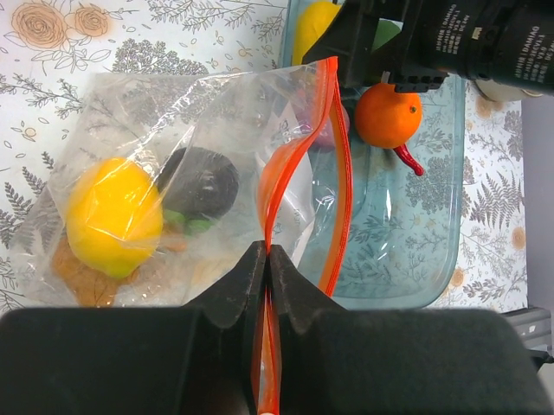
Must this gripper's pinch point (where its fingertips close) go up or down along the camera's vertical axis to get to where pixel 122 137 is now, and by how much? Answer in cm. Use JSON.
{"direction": "up", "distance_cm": 8.6}

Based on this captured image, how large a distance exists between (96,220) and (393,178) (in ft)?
1.216

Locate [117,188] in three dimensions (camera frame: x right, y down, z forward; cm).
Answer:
(-10.8, -1.6, 23.9)

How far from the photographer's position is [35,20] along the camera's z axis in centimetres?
28.6

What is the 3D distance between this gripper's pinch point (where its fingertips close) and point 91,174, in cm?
17.2

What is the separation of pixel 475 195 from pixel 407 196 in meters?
0.155

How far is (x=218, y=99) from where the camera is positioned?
34.4 centimetres

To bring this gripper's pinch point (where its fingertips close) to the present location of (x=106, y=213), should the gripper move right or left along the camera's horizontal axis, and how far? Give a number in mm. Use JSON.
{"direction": "left", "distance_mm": 111}

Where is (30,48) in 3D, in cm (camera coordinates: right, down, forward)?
(-20.3, -13.7, 28.4)

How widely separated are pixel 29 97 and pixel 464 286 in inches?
23.56

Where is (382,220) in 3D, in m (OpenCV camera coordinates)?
(0.149, 0.014, 0.450)

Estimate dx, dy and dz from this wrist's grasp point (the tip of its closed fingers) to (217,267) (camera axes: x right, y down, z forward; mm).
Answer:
(-53, 41, 201)

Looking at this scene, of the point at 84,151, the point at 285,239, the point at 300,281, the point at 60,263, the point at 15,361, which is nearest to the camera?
the point at 15,361

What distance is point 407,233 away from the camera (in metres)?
0.470

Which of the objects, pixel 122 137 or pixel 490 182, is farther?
pixel 490 182

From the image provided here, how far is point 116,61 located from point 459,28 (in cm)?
28.5

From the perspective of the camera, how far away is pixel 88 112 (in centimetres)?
30.2

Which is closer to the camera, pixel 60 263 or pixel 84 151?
pixel 60 263

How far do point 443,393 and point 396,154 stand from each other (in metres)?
0.473

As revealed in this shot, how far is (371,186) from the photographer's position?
1.456 ft

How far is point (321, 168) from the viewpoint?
38.9 centimetres

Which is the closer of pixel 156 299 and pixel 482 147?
pixel 156 299

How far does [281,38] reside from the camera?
391 millimetres

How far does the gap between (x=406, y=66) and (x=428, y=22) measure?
31 millimetres

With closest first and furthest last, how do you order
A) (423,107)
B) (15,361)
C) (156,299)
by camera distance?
(15,361)
(156,299)
(423,107)

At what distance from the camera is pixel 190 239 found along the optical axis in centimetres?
33.6

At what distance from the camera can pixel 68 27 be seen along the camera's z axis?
297 millimetres
